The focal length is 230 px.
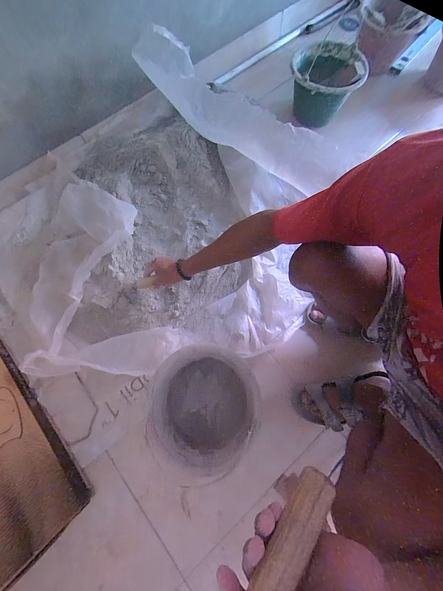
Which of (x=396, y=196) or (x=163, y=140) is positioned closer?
(x=396, y=196)

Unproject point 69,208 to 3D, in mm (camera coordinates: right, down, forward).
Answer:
(-424, -241, 634)

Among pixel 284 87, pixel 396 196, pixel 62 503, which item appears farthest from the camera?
pixel 284 87

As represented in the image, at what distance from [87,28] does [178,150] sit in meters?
0.337

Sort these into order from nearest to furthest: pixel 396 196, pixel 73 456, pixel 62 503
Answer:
pixel 396 196 → pixel 62 503 → pixel 73 456

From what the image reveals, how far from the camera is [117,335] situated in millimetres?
632

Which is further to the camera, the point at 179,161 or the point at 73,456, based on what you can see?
the point at 179,161

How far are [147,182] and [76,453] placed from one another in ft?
2.582

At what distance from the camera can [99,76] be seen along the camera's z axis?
2.328ft

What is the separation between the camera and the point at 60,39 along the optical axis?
2.020 ft

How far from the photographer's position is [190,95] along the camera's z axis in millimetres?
602

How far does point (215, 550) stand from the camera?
1.720 ft

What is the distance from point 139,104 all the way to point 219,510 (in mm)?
1222

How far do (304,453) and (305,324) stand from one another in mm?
335

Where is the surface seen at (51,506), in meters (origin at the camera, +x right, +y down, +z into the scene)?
(-0.342, 0.425, 0.459)

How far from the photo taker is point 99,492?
560 millimetres

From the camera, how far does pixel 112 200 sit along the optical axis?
62.5 centimetres

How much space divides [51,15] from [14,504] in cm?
107.9

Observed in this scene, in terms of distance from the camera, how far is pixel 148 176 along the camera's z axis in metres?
0.725

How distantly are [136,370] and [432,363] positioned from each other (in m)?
0.599

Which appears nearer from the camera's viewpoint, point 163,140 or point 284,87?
point 163,140

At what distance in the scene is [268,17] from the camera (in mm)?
852

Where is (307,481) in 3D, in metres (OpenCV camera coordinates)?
(0.085, 0.184, 0.225)
